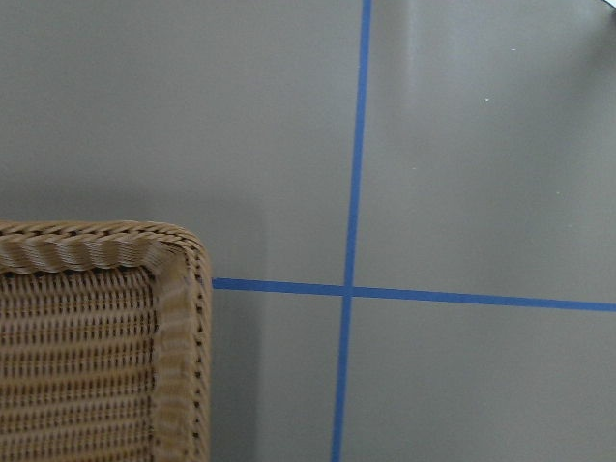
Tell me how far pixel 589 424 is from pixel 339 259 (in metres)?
0.370

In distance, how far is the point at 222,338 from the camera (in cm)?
40.1

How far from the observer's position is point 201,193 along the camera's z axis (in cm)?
41.0

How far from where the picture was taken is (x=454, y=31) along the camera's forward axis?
0.516 metres

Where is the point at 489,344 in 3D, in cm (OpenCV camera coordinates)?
(19.9, 12.5, 49.1)

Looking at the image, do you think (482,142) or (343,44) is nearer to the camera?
(343,44)

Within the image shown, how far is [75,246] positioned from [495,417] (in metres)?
0.447

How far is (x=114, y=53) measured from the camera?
399 millimetres

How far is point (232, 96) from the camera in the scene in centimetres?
42.8

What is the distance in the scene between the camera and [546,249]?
0.529 m

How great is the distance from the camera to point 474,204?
1.648 feet

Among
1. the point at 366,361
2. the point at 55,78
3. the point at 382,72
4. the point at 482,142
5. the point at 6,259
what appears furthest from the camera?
the point at 482,142

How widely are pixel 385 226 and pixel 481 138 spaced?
0.534 ft

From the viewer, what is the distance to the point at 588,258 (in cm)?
54.8

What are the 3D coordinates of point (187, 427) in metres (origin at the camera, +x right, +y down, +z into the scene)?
(-0.089, 0.144, 0.328)

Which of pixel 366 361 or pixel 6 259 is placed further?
pixel 366 361

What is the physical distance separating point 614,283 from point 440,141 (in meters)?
0.295

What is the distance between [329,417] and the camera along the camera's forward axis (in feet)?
1.398

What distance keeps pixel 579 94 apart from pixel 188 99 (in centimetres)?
48.4

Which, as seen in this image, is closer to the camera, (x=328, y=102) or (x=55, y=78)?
(x=55, y=78)

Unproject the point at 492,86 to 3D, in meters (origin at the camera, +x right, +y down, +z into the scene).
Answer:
(0.216, -0.169, 0.526)

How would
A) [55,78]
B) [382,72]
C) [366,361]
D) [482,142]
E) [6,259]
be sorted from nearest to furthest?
[6,259] → [55,78] → [366,361] → [382,72] → [482,142]

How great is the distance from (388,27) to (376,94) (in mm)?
79
